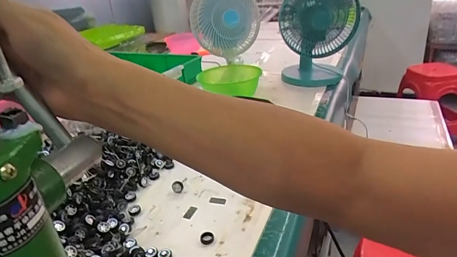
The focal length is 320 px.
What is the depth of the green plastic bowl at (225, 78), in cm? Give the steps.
Opposite edges: (196, 80), (259, 80)
True size ≈ 18.7 cm
Apparent size = 259 - 196 = 63 px
Distance = focal length × true size / apparent size = 320 × 18.7 / 63 = 95.0 cm
